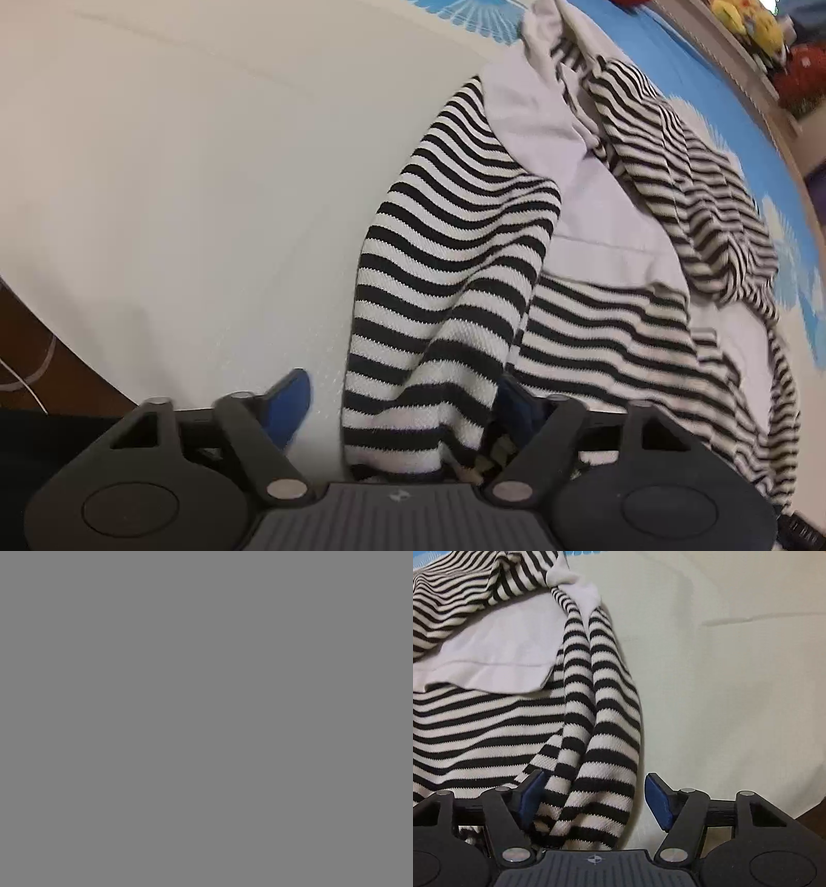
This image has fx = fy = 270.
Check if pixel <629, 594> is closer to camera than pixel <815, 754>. no
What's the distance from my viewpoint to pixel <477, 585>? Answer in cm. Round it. around 25 centimeters
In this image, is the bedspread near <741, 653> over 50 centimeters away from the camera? no
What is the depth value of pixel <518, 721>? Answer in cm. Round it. around 19 centimeters
